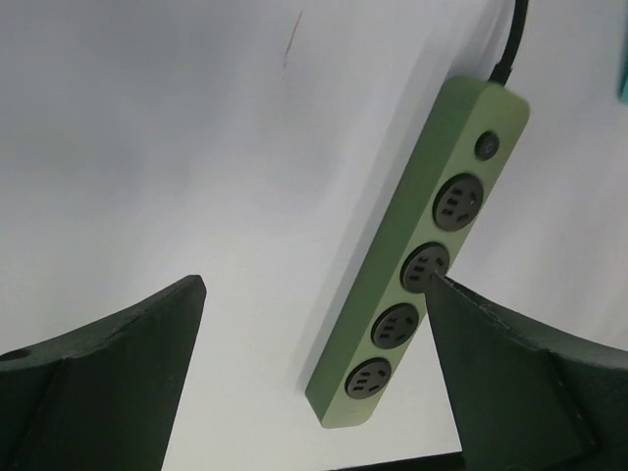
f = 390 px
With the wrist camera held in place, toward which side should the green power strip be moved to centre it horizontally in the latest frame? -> left
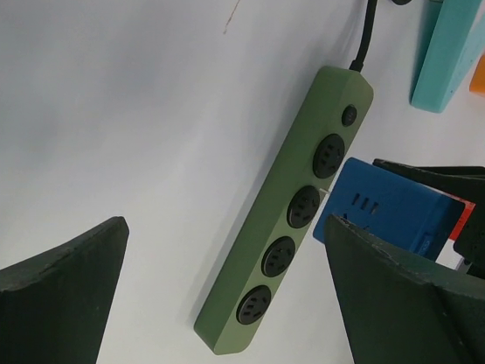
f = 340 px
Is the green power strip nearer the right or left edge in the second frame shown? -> right
